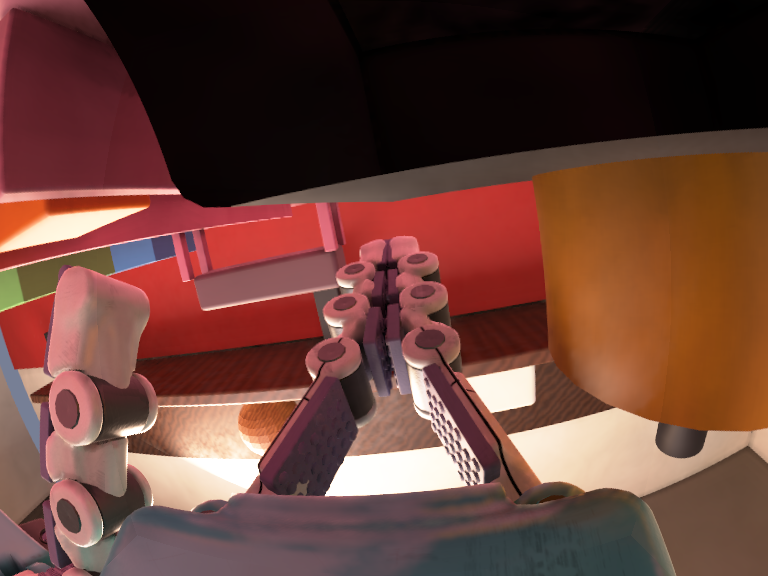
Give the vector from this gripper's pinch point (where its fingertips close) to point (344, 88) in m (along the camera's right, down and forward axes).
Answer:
(-0.012, -0.038, -0.081)

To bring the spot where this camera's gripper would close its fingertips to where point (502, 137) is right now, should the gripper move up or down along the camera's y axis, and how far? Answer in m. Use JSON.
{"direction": "up", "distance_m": 0.042}

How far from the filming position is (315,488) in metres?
0.076

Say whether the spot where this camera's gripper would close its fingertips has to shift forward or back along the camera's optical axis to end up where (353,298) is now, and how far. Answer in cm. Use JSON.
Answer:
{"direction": "back", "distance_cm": 3.3}

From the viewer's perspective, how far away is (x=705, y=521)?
1.132m

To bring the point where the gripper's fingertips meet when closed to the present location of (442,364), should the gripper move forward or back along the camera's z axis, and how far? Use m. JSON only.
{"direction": "back", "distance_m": 0.065}

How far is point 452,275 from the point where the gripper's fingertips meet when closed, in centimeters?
116.0

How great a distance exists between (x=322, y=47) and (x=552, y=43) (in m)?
0.085

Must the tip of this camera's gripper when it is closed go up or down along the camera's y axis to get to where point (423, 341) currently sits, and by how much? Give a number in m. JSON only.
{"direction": "down", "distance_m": 0.017}

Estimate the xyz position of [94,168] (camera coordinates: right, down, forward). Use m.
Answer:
(-0.055, -0.023, 0.051)

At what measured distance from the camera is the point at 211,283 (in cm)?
25.2

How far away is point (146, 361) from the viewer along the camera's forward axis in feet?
4.843

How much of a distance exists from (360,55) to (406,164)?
3.9cm

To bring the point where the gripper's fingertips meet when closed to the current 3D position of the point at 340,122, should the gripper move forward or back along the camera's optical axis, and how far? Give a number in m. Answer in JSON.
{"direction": "back", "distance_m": 0.090}

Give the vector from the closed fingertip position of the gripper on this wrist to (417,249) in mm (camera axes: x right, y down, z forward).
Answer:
(10, -12, 0)

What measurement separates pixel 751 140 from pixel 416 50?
108 millimetres

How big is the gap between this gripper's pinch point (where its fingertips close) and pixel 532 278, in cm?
124.1

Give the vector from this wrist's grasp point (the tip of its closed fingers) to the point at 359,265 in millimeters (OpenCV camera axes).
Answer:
(-13, -5, -13)

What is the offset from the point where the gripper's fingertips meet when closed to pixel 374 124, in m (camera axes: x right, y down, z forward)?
(-0.006, -0.046, -0.045)

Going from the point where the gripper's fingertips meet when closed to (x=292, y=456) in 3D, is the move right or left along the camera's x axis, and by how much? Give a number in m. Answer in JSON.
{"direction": "left", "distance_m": 0.022}
